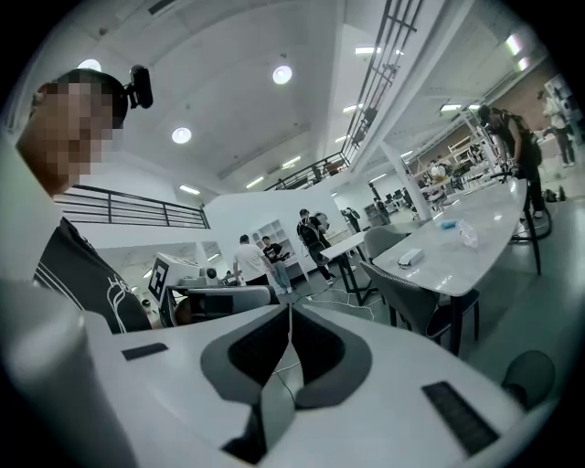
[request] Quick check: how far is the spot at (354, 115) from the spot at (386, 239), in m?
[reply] approximately 4.17 m
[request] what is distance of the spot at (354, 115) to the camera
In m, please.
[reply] approximately 3.09 m
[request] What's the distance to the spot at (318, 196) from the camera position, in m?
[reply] approximately 3.93 m
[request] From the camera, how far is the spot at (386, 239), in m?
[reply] approximately 1.22 m
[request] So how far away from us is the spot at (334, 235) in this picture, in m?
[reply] approximately 3.56 m
